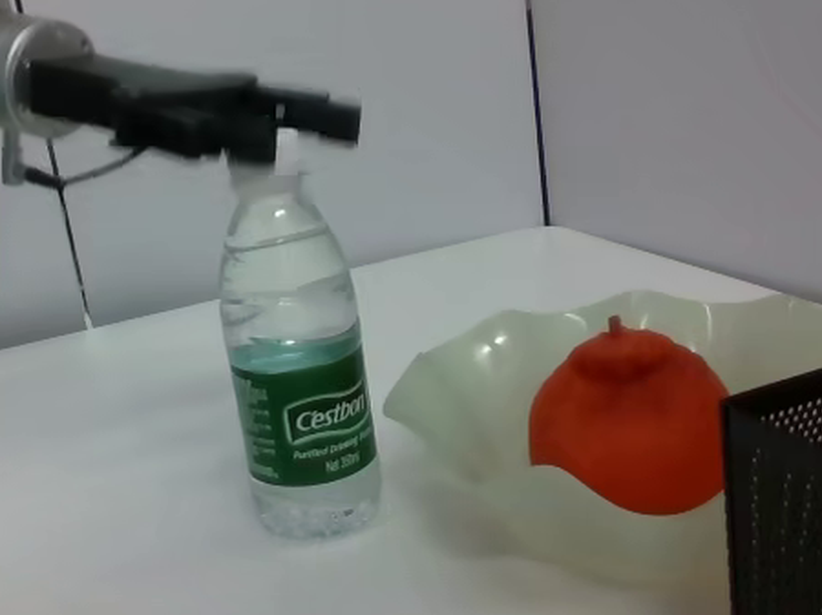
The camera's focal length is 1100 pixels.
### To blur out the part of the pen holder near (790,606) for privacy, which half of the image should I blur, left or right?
Right.

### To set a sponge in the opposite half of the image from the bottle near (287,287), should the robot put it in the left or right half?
Right.

